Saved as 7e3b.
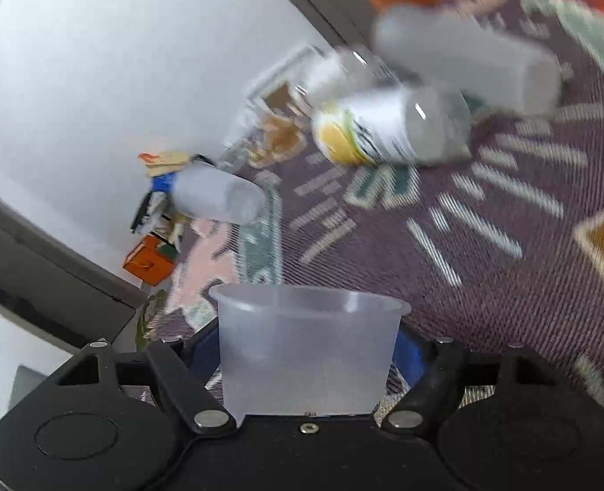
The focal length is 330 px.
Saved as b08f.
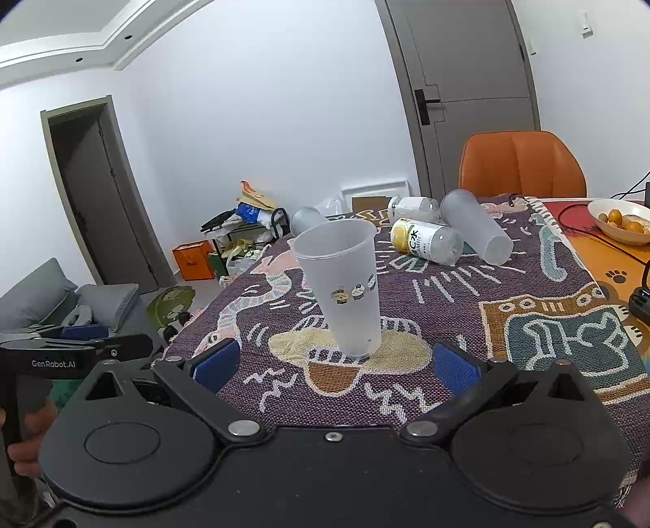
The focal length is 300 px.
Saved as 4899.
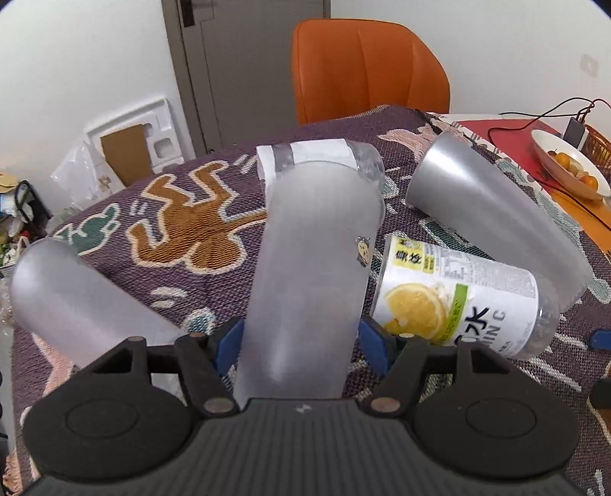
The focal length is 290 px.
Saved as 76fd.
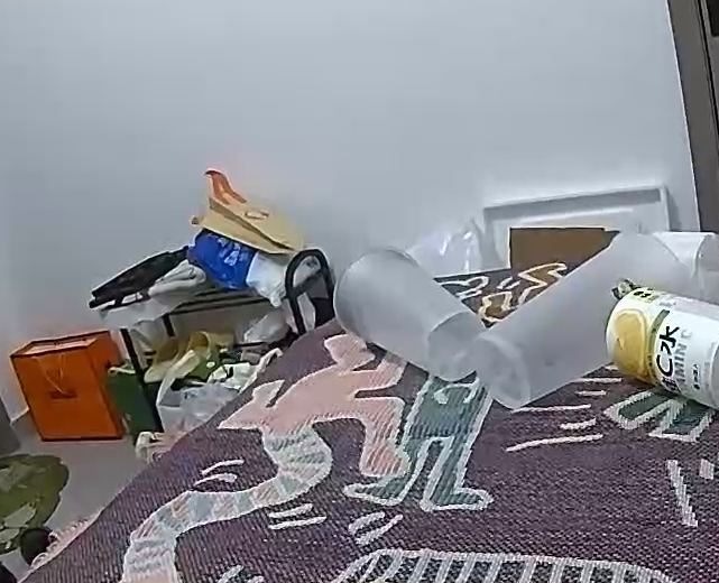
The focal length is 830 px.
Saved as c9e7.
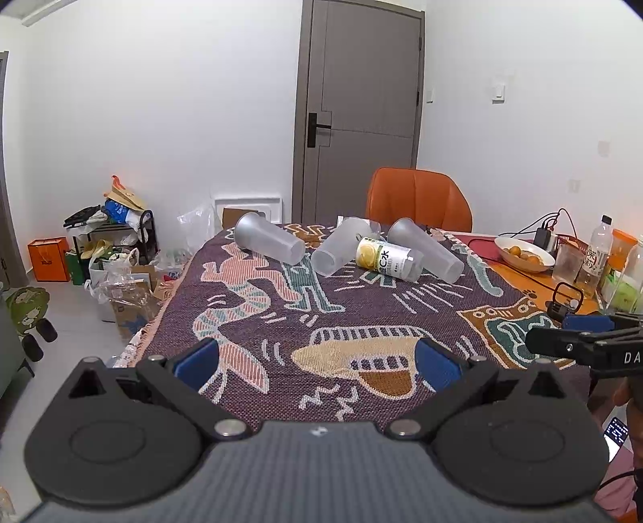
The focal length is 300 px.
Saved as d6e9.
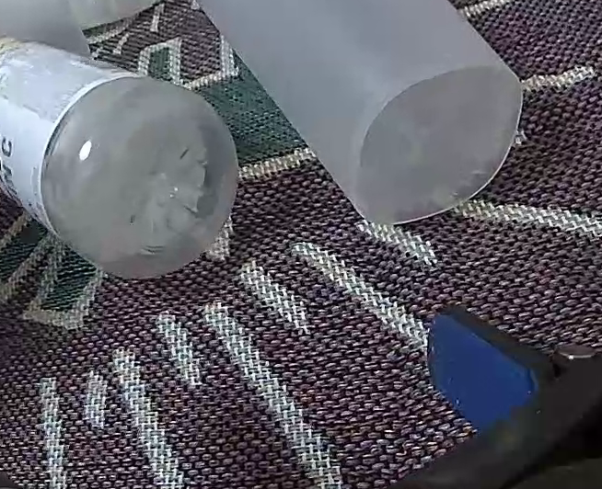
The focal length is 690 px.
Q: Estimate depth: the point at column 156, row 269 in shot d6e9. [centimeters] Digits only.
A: 21.7
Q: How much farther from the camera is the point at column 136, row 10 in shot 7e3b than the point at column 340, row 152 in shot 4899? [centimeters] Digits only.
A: 102.0
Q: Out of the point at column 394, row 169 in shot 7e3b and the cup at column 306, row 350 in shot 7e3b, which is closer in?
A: cup at column 306, row 350 in shot 7e3b
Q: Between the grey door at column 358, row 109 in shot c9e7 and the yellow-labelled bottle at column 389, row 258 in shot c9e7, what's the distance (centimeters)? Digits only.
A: 163.4
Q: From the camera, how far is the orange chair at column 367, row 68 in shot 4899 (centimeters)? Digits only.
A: 59.9
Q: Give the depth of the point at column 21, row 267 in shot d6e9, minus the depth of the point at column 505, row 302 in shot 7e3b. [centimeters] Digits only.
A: 9.8
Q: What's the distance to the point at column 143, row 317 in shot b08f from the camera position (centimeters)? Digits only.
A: 147.6
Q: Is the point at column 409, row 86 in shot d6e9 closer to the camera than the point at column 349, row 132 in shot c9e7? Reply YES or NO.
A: YES
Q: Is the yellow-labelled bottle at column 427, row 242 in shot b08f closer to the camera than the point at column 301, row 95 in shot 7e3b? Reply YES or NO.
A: NO
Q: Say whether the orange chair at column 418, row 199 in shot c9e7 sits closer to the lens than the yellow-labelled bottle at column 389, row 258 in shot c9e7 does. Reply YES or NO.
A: NO
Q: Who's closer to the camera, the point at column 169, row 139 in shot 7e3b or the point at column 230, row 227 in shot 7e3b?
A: point at column 230, row 227 in shot 7e3b
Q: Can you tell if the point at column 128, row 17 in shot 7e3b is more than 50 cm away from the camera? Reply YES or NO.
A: YES
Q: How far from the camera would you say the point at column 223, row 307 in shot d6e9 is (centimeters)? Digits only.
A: 21.0
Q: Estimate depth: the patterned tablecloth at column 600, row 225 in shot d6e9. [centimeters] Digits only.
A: 17.8
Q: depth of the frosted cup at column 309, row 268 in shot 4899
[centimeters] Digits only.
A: 13.8
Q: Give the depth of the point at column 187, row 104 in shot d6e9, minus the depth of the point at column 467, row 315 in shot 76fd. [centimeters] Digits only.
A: -41.9
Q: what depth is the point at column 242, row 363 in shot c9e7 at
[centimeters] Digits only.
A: 34.7
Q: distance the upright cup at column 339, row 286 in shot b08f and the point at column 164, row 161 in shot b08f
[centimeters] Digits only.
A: 275.3
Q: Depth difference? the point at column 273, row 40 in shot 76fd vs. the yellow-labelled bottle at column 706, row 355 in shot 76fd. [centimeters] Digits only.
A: 173.7
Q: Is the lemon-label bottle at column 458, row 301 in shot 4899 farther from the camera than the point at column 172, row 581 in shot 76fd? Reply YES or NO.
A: NO
